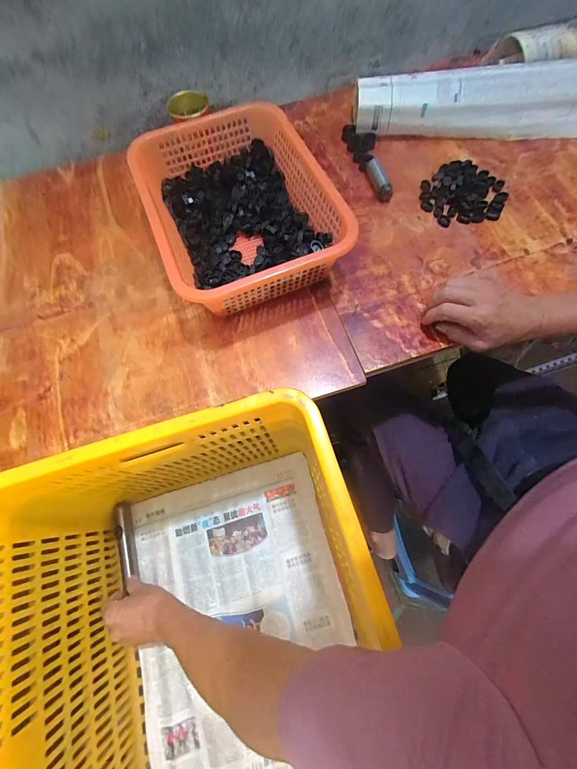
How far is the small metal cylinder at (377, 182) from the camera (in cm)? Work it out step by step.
Opposite edges: (369, 160), (389, 201)
True span ≈ 8.0 cm
Span in the image = √((389 − 369)² + (201 − 160)²) = 46 px
Focal length ≈ 310 px
Depth = focal length × true span / span in the image = 310 × 8.0 / 46 = 53.9 cm
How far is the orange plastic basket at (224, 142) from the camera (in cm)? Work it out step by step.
Opposite edges: (215, 112), (281, 296)
True span ≈ 30.1 cm
Span in the image = √((281 − 215)² + (296 − 112)²) = 195 px
Depth = focal length × true span / span in the image = 310 × 30.1 / 195 = 47.9 cm
